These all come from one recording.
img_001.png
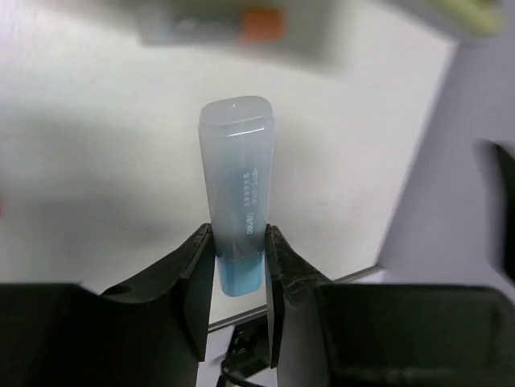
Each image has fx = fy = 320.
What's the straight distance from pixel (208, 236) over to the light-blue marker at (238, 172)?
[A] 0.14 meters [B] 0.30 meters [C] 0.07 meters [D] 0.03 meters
[D] 0.03 meters
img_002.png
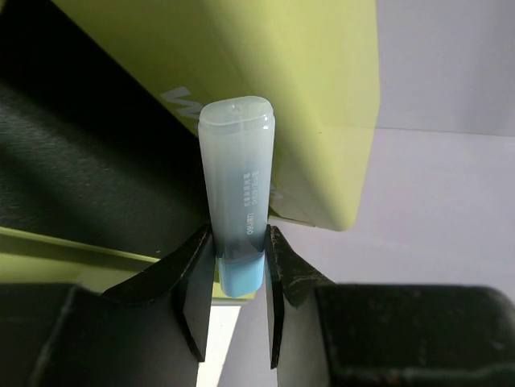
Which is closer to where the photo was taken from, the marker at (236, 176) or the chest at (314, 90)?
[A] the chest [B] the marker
[B] the marker
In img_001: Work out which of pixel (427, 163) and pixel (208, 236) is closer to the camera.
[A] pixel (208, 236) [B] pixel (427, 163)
[A] pixel (208, 236)
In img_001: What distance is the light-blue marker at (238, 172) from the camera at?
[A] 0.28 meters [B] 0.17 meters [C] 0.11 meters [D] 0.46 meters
[C] 0.11 meters
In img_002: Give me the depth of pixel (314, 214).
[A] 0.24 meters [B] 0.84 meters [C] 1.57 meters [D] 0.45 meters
[A] 0.24 meters
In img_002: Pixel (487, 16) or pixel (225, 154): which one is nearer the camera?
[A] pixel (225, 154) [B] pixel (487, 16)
[A] pixel (225, 154)
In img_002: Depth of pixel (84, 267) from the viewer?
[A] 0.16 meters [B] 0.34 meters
[A] 0.16 meters
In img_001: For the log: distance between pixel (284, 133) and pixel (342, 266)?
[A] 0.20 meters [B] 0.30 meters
[B] 0.30 meters
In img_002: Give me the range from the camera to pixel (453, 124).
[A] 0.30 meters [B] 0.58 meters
[B] 0.58 meters
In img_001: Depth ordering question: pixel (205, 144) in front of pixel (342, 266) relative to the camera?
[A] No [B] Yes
[B] Yes
